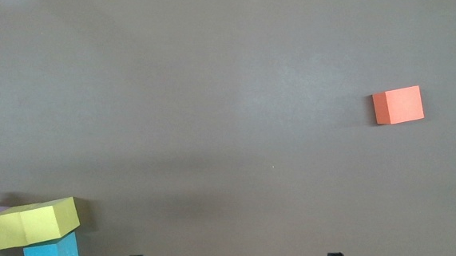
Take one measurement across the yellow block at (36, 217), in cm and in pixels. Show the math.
Real size ≈ 6.8 cm
Edges: (34, 204), (41, 242)
Apparent size = √((41 - 34)² + (242 - 204)²) = 39 px
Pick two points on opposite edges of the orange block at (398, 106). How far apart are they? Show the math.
Real size ≈ 5.9 cm
Edges: (395, 89), (401, 122)
Apparent size = √((401 - 395)² + (122 - 89)²) = 34 px
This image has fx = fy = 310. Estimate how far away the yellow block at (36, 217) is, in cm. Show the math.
Depth = focal length × real size / apparent size = 310 × 6.8 / 39 = 54.1 cm
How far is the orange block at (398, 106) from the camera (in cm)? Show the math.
Depth = focal length × real size / apparent size = 310 × 5.9 / 34 = 53.8 cm
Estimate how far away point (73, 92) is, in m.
0.585
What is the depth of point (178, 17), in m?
0.578
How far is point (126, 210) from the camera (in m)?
0.604
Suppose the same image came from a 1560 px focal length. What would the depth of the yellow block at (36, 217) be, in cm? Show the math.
Depth = focal length × real size / apparent size = 1560 × 6.8 / 39 = 272.0 cm
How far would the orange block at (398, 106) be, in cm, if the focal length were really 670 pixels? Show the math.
Depth = focal length × real size / apparent size = 670 × 5.9 / 34 = 116.3 cm
